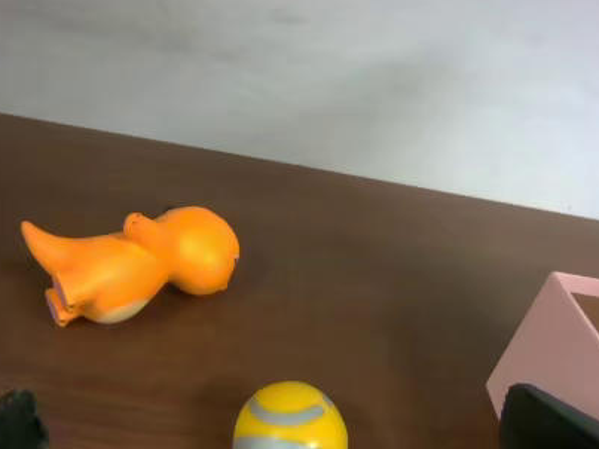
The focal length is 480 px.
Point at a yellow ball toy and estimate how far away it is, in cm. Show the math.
Pixel: (290, 440)
Edge pixels: (234, 443), (347, 443)
Size in the image = 347 - 234 = 113 px
Actual size ≈ 5.7 cm
Distance = focal length × actual size / size in the image = 480 × 5.7 / 113 = 24.2 cm
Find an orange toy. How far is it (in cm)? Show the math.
Pixel: (112, 269)
Edge pixels: (49, 273), (238, 256)
Size in the image = √((238 - 49)² + (273 - 256)²) = 190 px
Actual size ≈ 13.0 cm
Distance = focal length × actual size / size in the image = 480 × 13.0 / 190 = 32.8 cm
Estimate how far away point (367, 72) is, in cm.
56.5
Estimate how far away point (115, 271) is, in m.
0.307
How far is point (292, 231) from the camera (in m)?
0.485
